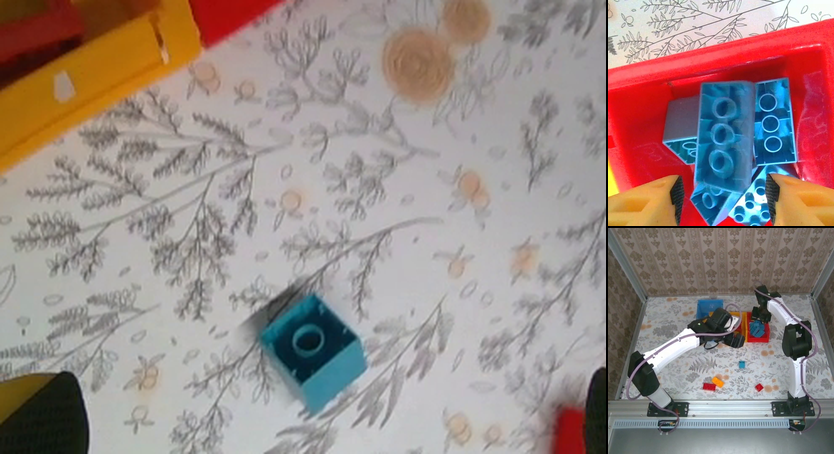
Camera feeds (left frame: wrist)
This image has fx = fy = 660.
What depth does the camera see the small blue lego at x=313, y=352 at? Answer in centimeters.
approximately 27.4 cm

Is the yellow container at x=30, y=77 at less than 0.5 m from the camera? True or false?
true

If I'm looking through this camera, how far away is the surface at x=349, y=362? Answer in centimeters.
approximately 27.7 cm

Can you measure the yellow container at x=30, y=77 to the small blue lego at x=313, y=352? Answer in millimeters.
approximately 151 mm

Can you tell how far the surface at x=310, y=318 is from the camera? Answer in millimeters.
approximately 286 mm

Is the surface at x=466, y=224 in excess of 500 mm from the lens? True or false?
false

